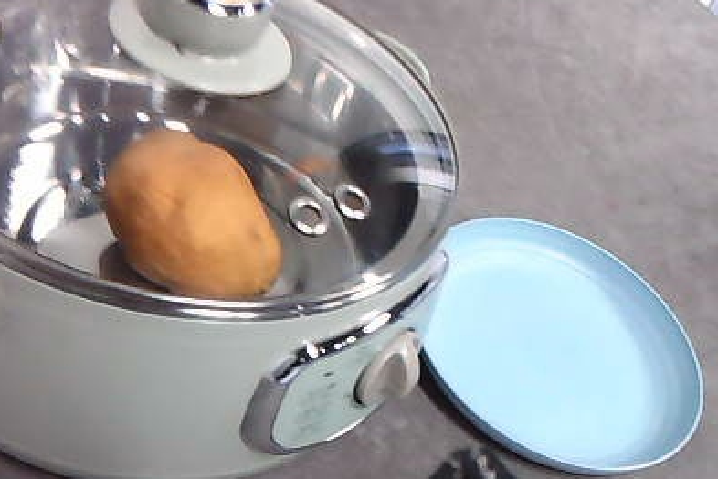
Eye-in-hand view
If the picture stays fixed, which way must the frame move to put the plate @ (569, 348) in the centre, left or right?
right
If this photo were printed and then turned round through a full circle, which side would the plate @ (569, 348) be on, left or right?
right
